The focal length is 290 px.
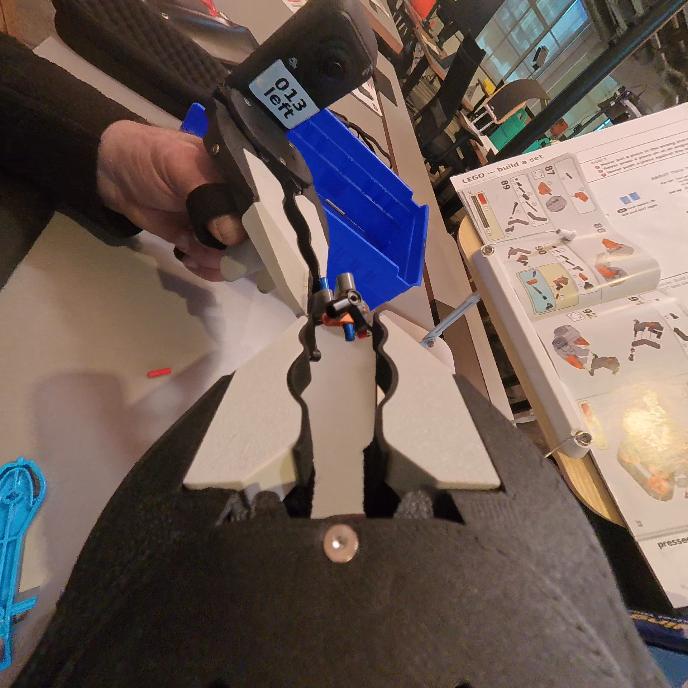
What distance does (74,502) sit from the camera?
18.1 cm

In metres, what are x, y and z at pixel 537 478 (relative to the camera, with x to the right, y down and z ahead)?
(0.043, 0.030, 0.064)

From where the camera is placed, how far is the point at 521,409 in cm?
183.2

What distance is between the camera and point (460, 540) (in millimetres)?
50

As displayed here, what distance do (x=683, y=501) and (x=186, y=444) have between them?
342mm

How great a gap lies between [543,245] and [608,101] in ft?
7.18

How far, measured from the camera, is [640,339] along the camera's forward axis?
25.5 cm

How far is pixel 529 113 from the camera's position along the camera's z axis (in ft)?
8.27

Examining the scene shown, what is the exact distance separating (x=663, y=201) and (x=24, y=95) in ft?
1.80

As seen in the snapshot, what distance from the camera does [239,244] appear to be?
6.96 inches

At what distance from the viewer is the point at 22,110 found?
0.18 meters

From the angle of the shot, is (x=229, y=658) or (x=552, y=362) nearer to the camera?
(x=229, y=658)

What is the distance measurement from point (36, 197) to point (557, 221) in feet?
1.59

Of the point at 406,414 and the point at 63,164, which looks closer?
the point at 406,414

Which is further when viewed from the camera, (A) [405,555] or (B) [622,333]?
(B) [622,333]

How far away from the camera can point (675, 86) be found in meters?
4.72

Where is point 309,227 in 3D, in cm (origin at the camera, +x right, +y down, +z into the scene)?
(-2.2, -7.6, 19.0)

